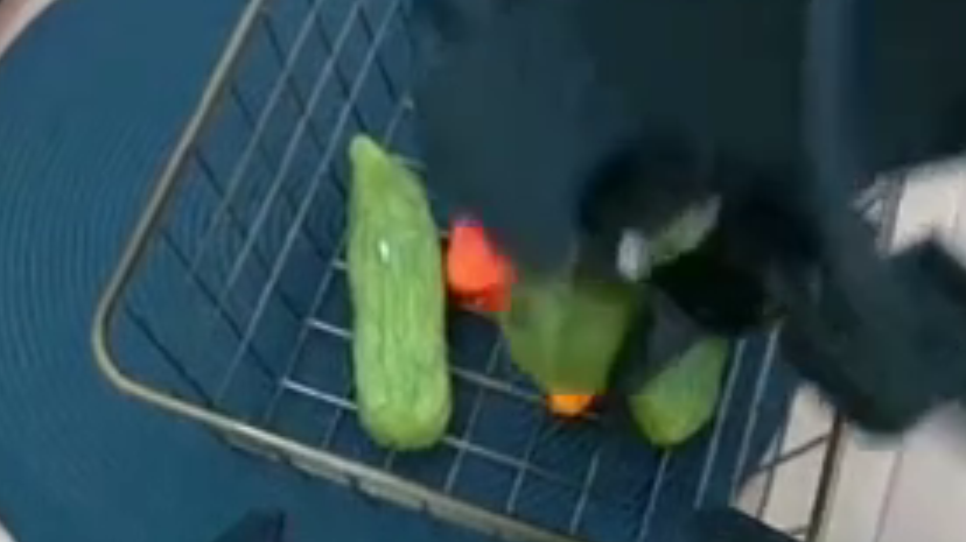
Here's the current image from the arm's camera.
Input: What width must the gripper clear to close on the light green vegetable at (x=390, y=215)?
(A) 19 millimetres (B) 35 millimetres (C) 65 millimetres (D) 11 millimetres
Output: (B) 35 millimetres
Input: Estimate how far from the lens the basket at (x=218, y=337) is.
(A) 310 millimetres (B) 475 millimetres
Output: (B) 475 millimetres
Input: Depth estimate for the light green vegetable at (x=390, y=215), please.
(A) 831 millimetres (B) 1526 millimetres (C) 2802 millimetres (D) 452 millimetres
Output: (D) 452 millimetres
